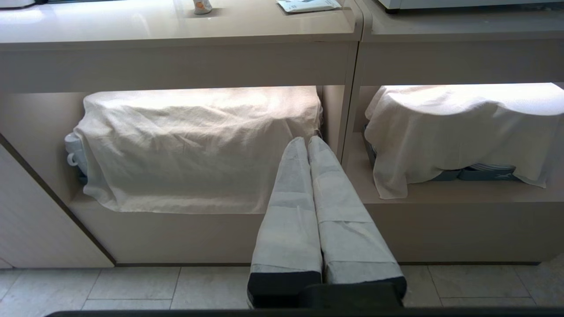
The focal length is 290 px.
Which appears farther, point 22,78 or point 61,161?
point 61,161

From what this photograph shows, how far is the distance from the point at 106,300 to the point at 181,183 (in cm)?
61.1

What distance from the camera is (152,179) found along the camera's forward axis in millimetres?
885

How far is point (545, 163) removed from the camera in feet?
2.672

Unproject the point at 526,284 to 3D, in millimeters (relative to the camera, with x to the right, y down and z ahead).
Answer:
(917, 466, 1077)

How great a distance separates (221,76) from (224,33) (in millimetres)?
81

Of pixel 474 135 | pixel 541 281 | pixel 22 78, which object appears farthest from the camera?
pixel 541 281

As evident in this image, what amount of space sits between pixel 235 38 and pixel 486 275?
1.242 m

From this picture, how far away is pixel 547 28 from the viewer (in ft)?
1.670

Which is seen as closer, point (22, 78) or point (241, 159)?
point (22, 78)

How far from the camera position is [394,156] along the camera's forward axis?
2.803 ft

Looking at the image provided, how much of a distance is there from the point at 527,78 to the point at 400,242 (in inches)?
25.07

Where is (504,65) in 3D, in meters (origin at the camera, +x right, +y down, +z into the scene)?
(0.425, -0.186, 0.547)

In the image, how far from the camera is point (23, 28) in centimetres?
57.8

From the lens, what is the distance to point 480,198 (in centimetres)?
86.6

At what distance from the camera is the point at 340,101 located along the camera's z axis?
0.642 meters

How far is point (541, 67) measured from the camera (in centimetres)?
55.0

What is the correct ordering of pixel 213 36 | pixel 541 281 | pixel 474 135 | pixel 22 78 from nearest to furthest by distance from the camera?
pixel 213 36
pixel 22 78
pixel 474 135
pixel 541 281

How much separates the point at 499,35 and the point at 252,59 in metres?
0.444

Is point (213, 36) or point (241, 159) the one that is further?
point (241, 159)

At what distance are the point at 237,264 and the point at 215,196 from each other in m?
0.405

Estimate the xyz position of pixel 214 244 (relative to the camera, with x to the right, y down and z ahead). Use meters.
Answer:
(-0.250, 0.297, 1.023)

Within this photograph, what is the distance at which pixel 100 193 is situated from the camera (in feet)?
2.893
